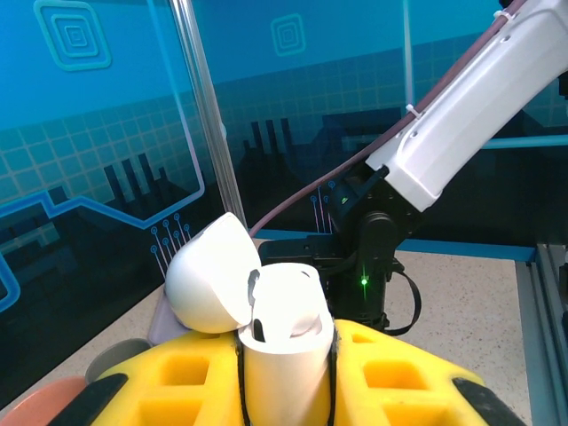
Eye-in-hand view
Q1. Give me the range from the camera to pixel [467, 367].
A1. Approximately 453 millimeters

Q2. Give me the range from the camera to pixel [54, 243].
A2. Approximately 607 millimeters

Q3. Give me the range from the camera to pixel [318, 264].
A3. Approximately 309 millimeters

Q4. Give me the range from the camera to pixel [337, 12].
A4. Approximately 676 millimeters

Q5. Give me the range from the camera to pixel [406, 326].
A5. Approximately 542 millimeters

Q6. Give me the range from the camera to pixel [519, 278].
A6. Approximately 608 millimeters

